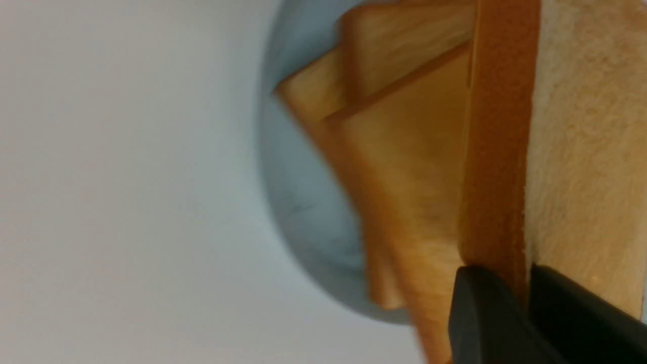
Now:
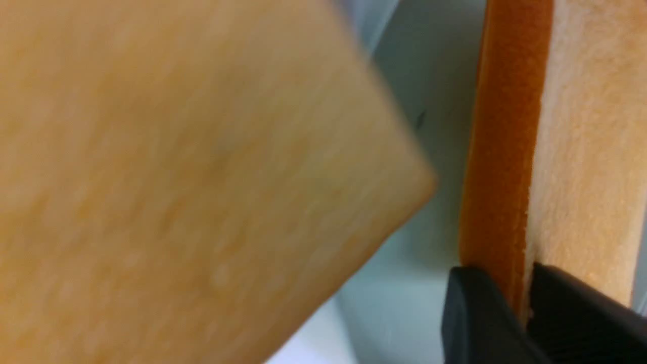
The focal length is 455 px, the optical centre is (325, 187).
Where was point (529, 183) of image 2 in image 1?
moved
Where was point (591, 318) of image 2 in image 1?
on the gripper
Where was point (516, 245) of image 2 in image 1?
moved
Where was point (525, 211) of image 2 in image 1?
moved
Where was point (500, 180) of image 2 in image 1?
moved
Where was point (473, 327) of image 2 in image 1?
on the gripper
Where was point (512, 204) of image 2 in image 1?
moved
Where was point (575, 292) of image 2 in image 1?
on the gripper
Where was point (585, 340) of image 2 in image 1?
on the gripper
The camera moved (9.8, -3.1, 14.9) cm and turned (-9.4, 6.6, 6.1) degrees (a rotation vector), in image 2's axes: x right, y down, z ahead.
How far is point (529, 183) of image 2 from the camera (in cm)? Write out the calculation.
Match in image 1: it moved, so can't triangulate
Depth by eye ≈ 9.9 cm
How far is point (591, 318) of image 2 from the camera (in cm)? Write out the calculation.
Match in image 1: it moves with the camera, so can't triangulate
Depth by eye ≈ 9.3 cm
